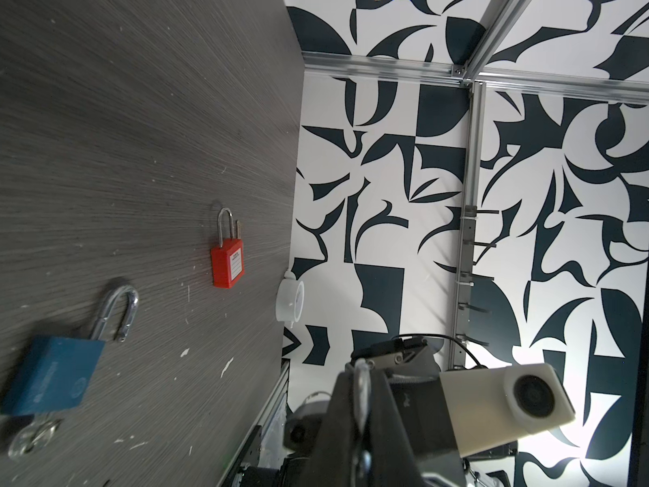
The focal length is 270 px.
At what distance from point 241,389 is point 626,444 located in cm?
97.4

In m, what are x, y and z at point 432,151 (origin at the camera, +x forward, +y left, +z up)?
(0.676, -0.287, 0.227)

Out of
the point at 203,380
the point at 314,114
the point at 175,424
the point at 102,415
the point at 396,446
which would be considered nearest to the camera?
the point at 396,446

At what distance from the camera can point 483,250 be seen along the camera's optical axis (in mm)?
666

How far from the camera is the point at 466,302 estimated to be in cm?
65.1

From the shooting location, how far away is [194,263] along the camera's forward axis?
0.994 ft

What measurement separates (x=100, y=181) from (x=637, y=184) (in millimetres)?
1042

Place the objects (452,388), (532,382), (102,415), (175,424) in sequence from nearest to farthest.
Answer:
(532,382), (452,388), (102,415), (175,424)

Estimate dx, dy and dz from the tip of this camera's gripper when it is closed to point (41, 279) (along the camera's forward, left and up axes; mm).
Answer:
(74, 163, 30)

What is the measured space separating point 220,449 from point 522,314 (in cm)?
71.0

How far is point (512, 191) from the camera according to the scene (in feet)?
2.13

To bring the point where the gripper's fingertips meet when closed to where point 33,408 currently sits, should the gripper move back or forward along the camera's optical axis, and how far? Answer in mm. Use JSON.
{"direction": "forward", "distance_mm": 66}

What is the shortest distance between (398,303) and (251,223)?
44.7cm

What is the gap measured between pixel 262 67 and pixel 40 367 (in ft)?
1.32

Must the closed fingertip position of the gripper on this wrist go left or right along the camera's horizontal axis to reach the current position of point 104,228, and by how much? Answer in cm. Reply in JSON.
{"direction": "left", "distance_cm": 15.5}

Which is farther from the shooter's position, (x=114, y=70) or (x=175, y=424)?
(x=175, y=424)

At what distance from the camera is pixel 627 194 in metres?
0.61

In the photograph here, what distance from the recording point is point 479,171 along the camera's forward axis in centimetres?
63.9

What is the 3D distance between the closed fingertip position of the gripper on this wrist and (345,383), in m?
0.01

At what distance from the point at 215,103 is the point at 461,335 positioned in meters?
0.69

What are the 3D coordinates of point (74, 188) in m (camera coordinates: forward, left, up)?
(0.180, 0.146, 0.031)

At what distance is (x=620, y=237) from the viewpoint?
61.3 centimetres

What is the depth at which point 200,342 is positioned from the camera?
33.0 cm

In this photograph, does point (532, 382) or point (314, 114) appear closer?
point (532, 382)

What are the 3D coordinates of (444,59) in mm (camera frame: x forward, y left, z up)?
(626, -300, 426)

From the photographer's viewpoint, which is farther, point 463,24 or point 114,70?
point 463,24

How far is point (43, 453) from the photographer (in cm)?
18.4
